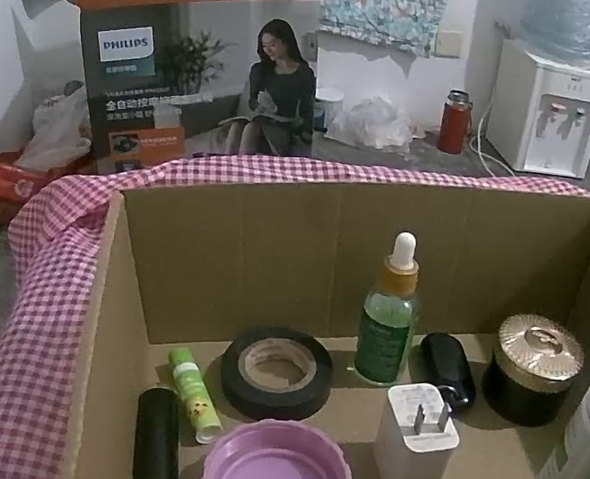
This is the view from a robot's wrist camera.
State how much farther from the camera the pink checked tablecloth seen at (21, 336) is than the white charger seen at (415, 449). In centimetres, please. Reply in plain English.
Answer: Around 10.5 centimetres, I think.
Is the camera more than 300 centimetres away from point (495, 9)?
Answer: no
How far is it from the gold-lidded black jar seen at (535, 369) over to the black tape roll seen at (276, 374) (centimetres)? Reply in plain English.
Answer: roughly 15.4 centimetres
